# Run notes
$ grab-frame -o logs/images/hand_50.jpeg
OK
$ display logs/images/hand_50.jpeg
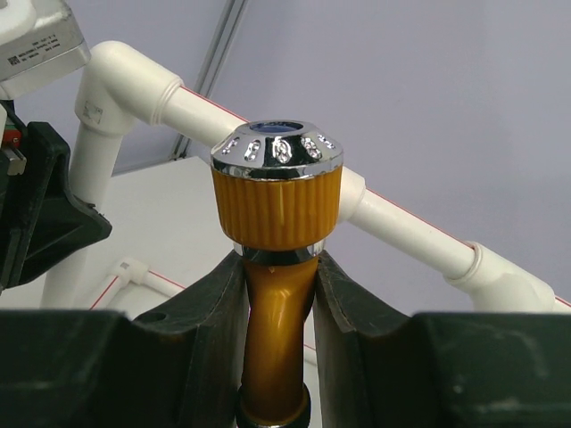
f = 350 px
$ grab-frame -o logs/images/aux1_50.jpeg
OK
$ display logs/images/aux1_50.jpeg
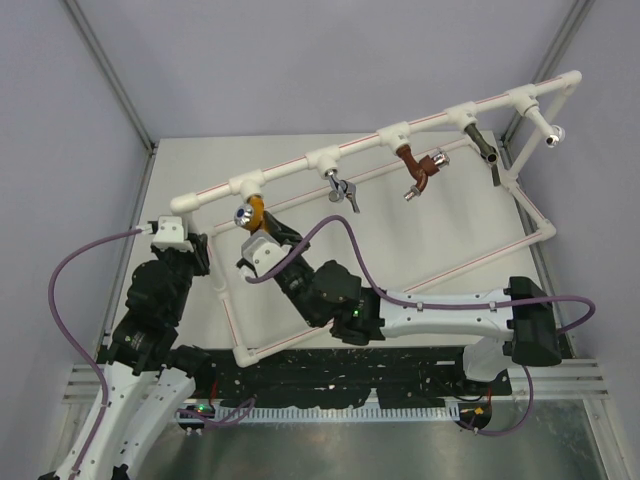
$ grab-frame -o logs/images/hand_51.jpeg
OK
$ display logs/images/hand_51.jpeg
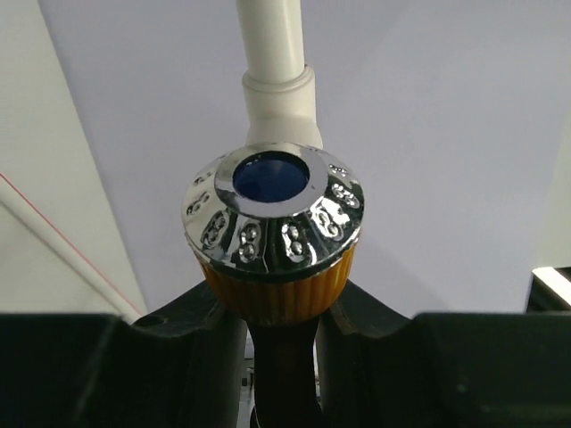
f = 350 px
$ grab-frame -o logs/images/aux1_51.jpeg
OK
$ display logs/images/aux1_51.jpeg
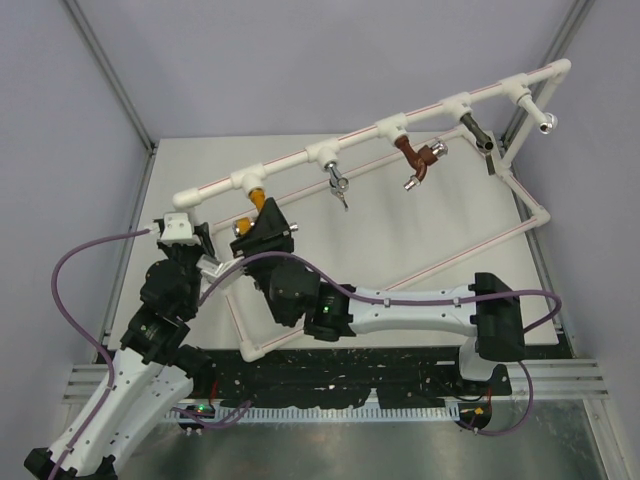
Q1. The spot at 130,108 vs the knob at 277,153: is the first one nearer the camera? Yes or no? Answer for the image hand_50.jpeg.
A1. no

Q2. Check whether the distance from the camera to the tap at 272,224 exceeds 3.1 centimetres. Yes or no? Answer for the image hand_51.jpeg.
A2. yes

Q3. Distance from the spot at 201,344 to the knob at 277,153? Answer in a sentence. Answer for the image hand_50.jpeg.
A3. The knob at 277,153 and the spot at 201,344 are 5.1 centimetres apart.

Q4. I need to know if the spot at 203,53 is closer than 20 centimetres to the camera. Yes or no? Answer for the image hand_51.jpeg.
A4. no

